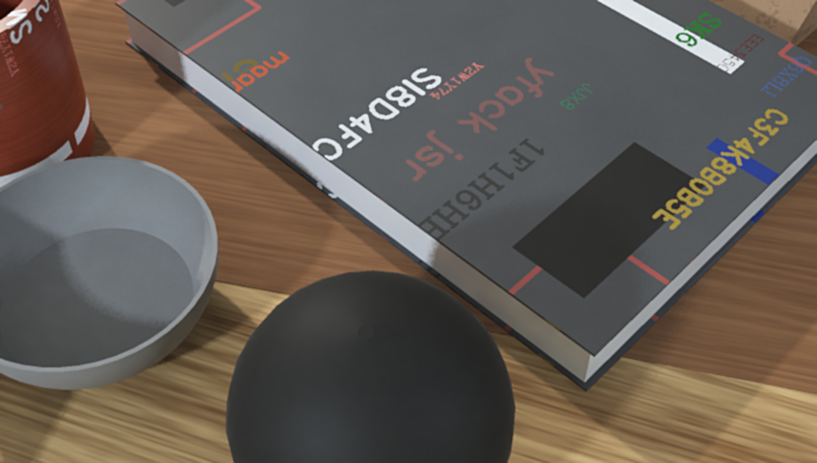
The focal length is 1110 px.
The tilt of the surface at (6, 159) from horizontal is 88°.
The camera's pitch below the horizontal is 50°.
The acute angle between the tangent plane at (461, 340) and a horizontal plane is 37°.
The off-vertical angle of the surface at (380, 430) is 54°.
